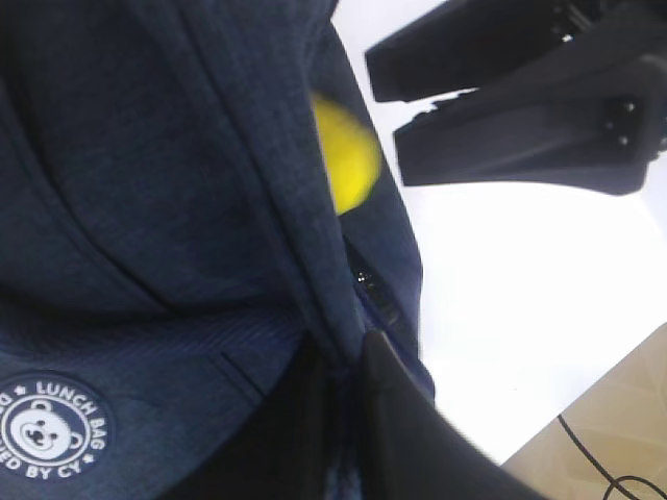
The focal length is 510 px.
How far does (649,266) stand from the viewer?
49.3cm

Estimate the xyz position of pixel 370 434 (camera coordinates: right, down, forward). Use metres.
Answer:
(0.006, 0.032, 0.080)

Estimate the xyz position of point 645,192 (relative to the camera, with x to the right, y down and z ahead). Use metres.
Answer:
(0.295, -0.038, 0.489)

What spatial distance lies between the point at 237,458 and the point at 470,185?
363 mm

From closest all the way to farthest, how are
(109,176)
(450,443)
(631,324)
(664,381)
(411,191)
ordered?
(450,443), (109,176), (411,191), (631,324), (664,381)

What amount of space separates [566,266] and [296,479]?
17.17 inches

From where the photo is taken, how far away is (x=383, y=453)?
0.234ft

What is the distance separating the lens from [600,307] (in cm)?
46.7

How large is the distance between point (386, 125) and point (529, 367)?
0.780ft

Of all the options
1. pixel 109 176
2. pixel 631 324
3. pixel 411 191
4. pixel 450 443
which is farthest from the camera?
pixel 631 324

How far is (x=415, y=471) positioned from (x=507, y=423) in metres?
0.402

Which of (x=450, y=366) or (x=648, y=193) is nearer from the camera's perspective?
(x=450, y=366)

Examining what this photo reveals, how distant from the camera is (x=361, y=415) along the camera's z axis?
9.3cm

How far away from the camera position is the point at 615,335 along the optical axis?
47.6 cm

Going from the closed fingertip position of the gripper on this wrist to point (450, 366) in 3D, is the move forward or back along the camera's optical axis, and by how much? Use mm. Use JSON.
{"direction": "forward", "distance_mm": 281}

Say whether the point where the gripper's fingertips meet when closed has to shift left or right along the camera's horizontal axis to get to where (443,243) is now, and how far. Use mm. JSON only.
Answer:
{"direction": "right", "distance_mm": 82}

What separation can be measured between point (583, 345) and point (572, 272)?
6.7 centimetres

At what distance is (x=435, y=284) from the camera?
0.393 metres

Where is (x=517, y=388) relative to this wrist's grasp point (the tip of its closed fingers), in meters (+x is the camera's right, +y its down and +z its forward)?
(0.150, 0.094, 0.309)

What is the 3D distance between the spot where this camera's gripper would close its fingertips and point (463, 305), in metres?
0.302

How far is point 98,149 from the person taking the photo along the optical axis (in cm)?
11.6

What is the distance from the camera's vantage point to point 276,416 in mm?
82

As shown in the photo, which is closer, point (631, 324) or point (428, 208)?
point (428, 208)

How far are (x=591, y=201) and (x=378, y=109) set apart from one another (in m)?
0.226

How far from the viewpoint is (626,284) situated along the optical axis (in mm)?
480

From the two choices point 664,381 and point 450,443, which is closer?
point 450,443

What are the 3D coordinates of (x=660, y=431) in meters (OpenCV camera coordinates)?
(0.862, 0.525, 1.362)
